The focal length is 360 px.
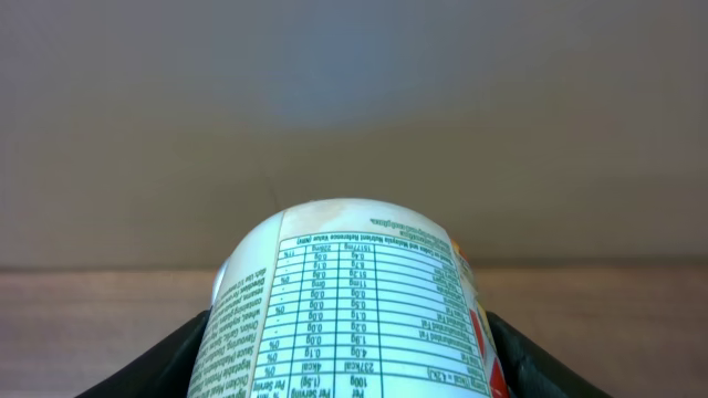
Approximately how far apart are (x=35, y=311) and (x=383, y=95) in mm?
316

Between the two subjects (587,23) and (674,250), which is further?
(674,250)

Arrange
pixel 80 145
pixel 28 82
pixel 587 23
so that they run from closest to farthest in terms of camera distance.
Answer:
1. pixel 587 23
2. pixel 28 82
3. pixel 80 145

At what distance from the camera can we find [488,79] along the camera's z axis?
0.162 m

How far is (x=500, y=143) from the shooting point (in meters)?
0.185

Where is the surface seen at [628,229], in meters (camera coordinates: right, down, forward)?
(0.170, 0.019, 0.217)

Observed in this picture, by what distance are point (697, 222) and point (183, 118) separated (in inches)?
11.82

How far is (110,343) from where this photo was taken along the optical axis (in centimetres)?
24.9

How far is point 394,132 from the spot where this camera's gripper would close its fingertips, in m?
0.117

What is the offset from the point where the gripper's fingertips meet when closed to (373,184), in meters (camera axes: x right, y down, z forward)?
(0.014, -0.043, 0.119)

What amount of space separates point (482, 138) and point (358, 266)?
0.459ft

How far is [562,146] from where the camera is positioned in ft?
0.598

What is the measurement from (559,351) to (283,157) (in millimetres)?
192

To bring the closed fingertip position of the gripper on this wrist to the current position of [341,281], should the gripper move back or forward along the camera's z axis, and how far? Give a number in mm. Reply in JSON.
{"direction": "back", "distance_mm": 29}

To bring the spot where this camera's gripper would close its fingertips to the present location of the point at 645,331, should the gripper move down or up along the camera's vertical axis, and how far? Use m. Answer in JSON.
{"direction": "down", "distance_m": 0.041}

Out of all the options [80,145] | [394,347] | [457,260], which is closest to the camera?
[394,347]

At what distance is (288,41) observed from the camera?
159mm

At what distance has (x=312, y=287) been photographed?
0.216 feet

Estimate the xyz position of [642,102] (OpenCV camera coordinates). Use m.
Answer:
(0.133, -0.044, 0.162)

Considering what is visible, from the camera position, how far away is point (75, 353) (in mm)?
247

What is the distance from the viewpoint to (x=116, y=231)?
27.2cm

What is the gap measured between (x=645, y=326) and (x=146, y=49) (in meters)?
0.305

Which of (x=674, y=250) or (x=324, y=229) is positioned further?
(x=674, y=250)

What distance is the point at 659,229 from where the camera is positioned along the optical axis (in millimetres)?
215

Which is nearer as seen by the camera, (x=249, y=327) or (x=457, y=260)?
(x=249, y=327)

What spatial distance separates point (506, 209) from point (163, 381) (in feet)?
0.658

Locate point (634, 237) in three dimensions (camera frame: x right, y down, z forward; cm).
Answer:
(17.7, 2.4, 22.1)
